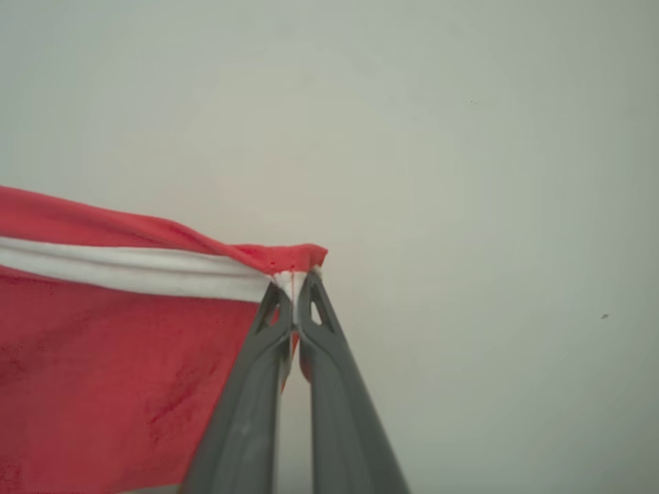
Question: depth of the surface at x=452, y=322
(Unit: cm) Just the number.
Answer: 39.8

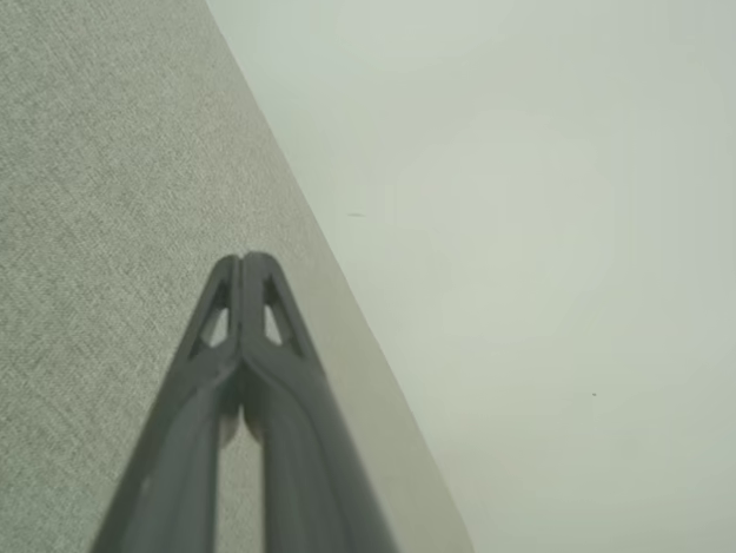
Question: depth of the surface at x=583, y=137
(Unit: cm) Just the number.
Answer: 66.4

